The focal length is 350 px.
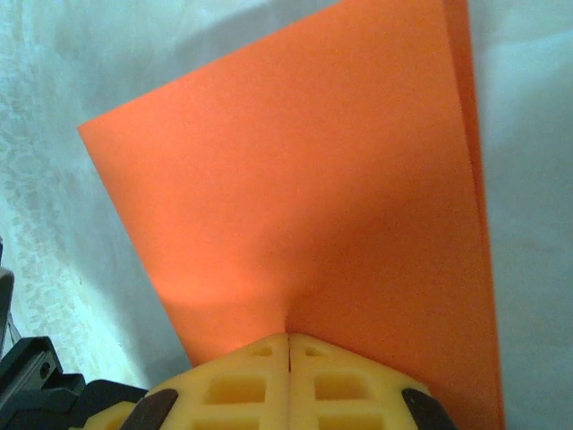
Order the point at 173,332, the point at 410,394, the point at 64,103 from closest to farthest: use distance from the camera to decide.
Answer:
the point at 410,394 < the point at 173,332 < the point at 64,103

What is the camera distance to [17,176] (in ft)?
1.007

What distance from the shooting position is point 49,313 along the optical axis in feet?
1.067

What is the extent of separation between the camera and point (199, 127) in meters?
0.091

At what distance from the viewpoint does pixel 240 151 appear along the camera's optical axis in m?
0.084

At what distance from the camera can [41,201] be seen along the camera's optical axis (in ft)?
0.859

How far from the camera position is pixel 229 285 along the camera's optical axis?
0.336 ft

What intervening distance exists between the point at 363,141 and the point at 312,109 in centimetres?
1.2

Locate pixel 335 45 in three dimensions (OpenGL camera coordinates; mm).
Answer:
(9, 31, -63)

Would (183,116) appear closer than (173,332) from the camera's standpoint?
Yes

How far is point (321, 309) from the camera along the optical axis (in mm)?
82

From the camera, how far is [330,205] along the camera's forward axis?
7.2 cm

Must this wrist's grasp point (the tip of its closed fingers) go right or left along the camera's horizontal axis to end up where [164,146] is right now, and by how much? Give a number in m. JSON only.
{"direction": "left", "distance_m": 0.037}

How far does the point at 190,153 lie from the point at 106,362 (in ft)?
0.630

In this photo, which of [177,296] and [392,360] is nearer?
[392,360]

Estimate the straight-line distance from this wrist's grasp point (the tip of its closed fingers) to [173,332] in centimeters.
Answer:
7.2

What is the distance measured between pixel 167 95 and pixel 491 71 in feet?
0.257

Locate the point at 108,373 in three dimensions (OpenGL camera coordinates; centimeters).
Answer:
(-11.5, -9.9, -22.5)

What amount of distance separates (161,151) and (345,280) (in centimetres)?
6.7

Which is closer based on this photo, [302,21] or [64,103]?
[302,21]

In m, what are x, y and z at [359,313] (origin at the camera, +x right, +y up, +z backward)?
(0.016, -0.020, -0.076)

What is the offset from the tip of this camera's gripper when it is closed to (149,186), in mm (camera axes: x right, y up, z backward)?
(-45, 46, -22)

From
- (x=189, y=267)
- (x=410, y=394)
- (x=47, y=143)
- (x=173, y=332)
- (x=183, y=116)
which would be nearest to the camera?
(x=410, y=394)

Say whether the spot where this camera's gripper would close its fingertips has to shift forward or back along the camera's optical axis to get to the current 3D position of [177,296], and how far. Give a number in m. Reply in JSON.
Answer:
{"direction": "forward", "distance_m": 0.031}

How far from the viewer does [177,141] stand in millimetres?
98

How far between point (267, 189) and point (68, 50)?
0.151 m

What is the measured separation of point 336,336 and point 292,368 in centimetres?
1.5
